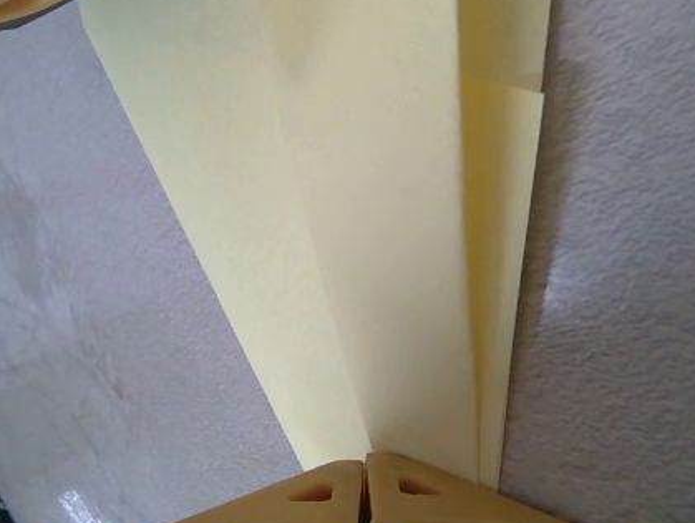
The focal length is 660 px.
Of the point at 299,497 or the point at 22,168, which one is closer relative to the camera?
the point at 299,497

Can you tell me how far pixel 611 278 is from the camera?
0.196 feet

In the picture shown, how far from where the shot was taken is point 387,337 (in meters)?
0.08

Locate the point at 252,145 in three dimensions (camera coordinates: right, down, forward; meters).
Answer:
(-0.014, -0.017, 0.094)

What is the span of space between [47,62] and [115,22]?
0.04m

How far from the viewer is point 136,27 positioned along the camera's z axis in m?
0.11

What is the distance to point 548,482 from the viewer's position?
0.07 meters

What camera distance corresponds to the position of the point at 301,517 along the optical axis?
0.07 metres

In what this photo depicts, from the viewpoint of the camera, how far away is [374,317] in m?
0.09

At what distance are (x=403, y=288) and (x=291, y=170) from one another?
24 mm

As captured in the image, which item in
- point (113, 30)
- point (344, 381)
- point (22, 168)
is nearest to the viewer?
point (344, 381)

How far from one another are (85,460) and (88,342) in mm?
55

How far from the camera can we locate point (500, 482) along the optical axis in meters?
0.08

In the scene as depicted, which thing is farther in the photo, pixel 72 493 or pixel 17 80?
pixel 72 493

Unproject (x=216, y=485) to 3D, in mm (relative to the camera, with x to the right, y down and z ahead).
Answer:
(-27, 47, 138)

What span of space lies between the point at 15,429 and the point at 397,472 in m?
0.25

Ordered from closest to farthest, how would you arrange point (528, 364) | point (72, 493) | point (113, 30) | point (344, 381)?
1. point (528, 364)
2. point (344, 381)
3. point (113, 30)
4. point (72, 493)

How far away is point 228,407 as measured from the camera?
0.12 m

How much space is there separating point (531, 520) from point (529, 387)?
0.01 meters

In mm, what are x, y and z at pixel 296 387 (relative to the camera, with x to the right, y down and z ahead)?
(-8, 20, 103)

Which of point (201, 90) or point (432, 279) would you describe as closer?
point (432, 279)

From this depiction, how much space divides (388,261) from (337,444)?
34 millimetres

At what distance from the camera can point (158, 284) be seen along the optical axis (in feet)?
0.44
